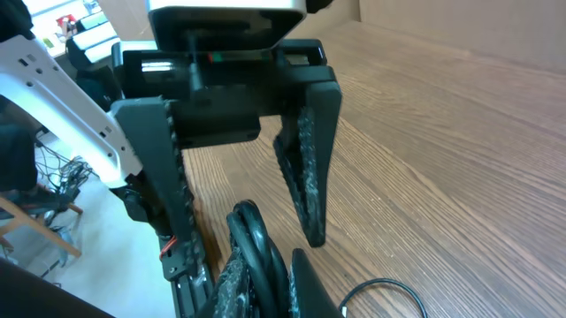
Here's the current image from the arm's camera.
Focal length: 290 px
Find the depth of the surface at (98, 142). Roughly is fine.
0.36 m
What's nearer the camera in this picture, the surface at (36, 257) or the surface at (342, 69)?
the surface at (342, 69)
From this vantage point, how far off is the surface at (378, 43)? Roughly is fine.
0.86 m
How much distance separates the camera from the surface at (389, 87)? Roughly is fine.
0.68 m
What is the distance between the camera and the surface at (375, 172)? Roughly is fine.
0.50 m
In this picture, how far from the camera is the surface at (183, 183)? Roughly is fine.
0.12 m
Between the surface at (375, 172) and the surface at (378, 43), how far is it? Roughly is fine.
0.53 m
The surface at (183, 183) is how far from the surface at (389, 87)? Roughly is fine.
0.66 m
